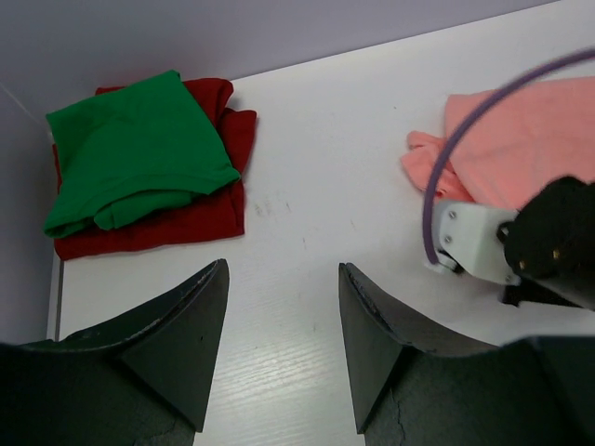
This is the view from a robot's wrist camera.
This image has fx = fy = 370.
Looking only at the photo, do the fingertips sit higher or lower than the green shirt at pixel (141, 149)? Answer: lower
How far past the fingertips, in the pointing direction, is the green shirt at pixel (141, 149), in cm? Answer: 28.5 centimetres
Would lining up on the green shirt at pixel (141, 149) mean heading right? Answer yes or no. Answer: no
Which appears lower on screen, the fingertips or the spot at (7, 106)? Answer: the fingertips
